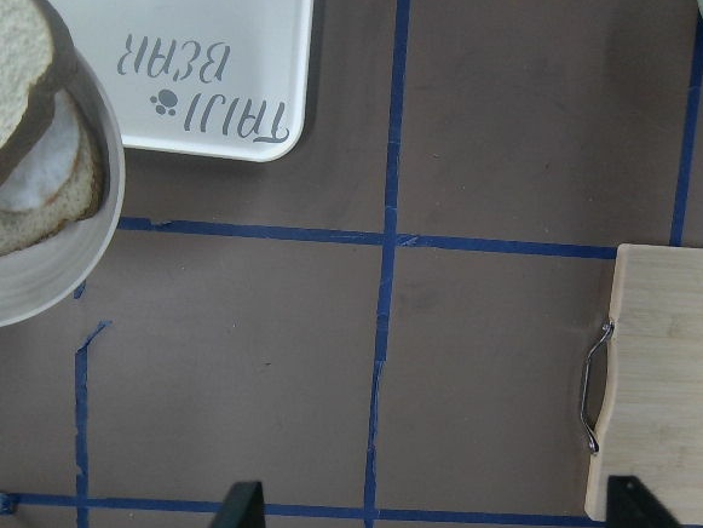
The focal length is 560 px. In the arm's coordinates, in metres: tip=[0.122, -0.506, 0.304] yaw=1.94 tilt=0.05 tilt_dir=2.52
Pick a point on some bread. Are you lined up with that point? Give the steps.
Bread: pixel (39, 64)
Spot straight below the gripper: (389, 327)
Offset right in the image: about -0.156 m
Offset up in the image: about 0.151 m
Image right, in the arm's axes = (cos(yaw), sin(yaw)) = (cos(1.94), sin(1.94)) = (-0.361, 0.933)
Image up, in the arm's axes = (-sin(yaw), cos(yaw)) = (-0.933, -0.361)
Move = offset right * image right + offset up * image up = -0.156 * (-0.361, 0.933) + 0.151 * (-0.933, -0.361) = (-0.085, -0.200) m
Target = tip + move = (0.122, -0.506) + (-0.085, -0.200) = (0.037, -0.706) m
Length of the move = sqrt((-0.085)^2 + (-0.200)^2) = 0.217 m
Lined up (within 0.02 m)? 0.217 >= 0.02, so no
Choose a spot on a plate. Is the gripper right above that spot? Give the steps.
Plate: pixel (202, 75)
Spot straight below the gripper: (389, 327)
Offset right in the image: about -0.139 m
Offset up in the image: about 0.202 m
Image right, in the arm's axes = (cos(yaw), sin(yaw)) = (cos(1.94), sin(1.94)) = (-0.361, 0.933)
Image up, in the arm's axes = (-sin(yaw), cos(yaw)) = (-0.933, -0.361)
Move = offset right * image right + offset up * image up = -0.139 * (-0.361, 0.933) + 0.202 * (-0.933, -0.361) = (-0.138, -0.203) m
Target = tip + move = (0.122, -0.506) + (-0.138, -0.203) = (-0.016, -0.709) m
Length of the move = sqrt((-0.138)^2 + (-0.203)^2) = 0.245 m
Lined up (within 0.02 m)? 0.245 >= 0.02, so no
